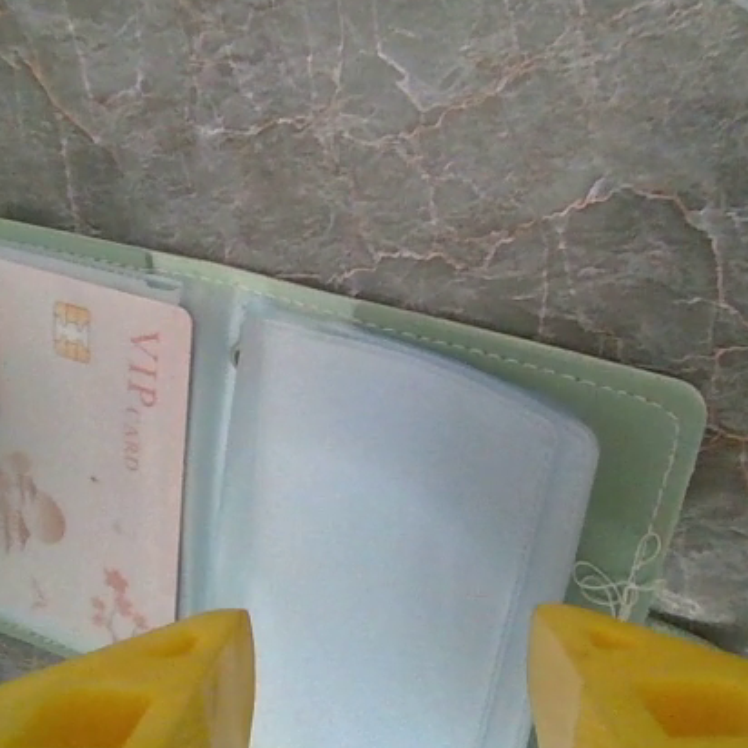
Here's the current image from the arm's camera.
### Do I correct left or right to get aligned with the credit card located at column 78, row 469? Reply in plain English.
Aligning the TCP with the credit card located at column 78, row 469 requires a shift to the left.

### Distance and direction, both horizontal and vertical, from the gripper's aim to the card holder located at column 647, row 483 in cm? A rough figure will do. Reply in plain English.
Lining the jaws up with the card holder located at column 647, row 483 requires a translation of 4 cm right and 1 cm up.

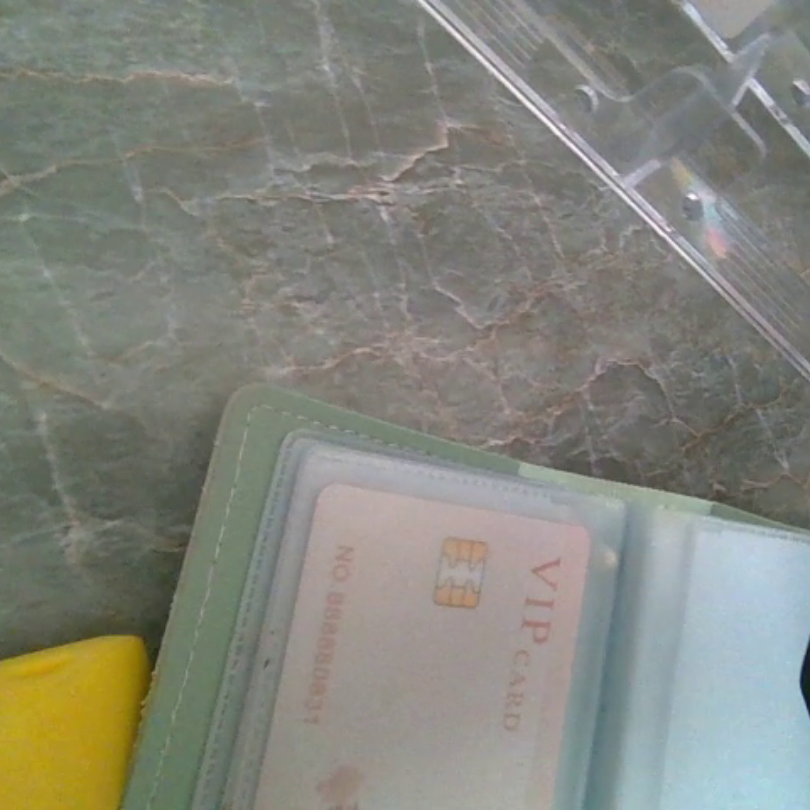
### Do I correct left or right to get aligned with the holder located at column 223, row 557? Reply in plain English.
Aligning the TCP with the holder located at column 223, row 557 requires a shift to the left.

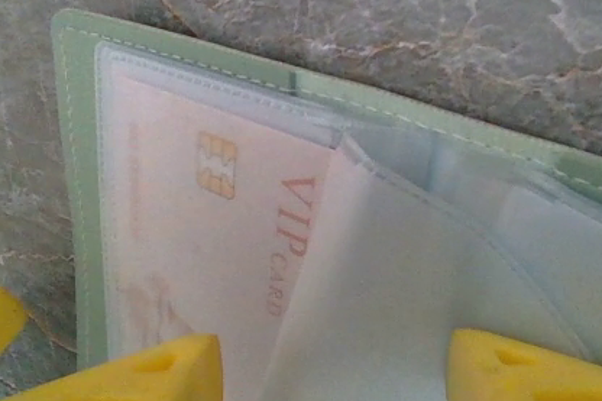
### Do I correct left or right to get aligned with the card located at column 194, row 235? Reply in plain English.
Aligning the TCP with the card located at column 194, row 235 requires a shift to the left.

